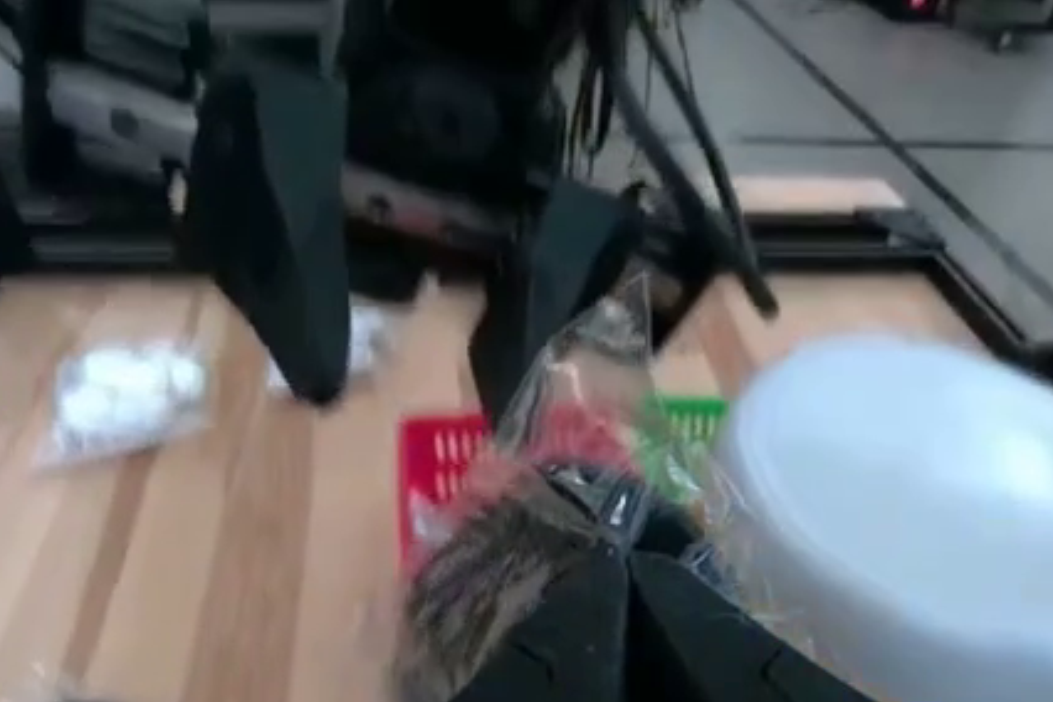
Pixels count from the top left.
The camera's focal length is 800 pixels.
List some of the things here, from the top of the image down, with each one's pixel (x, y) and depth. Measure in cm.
1. bag of white balls: [122, 399], 46.2 cm
2. green plastic basket: [693, 423], 44.7 cm
3. red plastic basket: [436, 451], 41.7 cm

